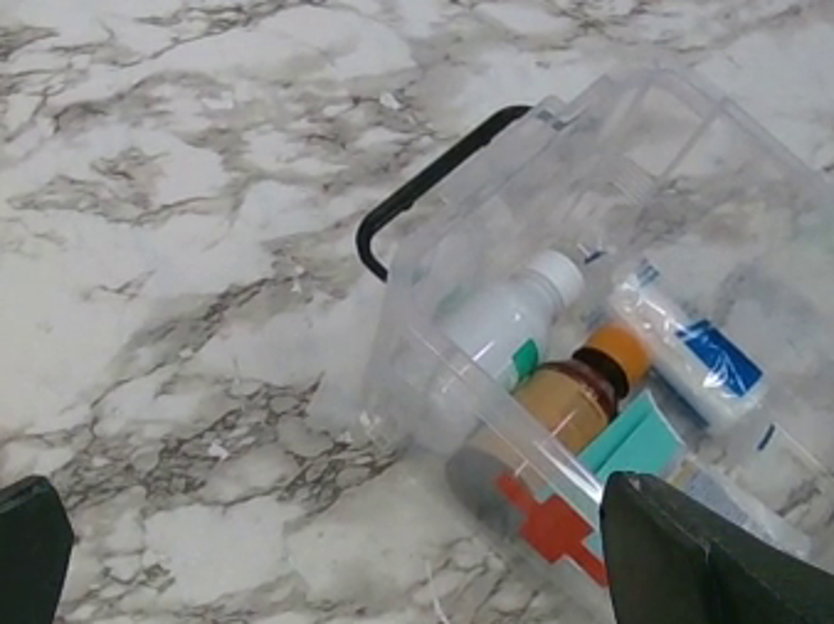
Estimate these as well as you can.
Operator: If this photo were flipped left to right, which half would the white bottle near (697, 356) appear in, left or right?
Robot: left
Operator: If the camera panned right, would the medicine kit near (751, 348)'s distance from the centre of the view grow?
Robot: no
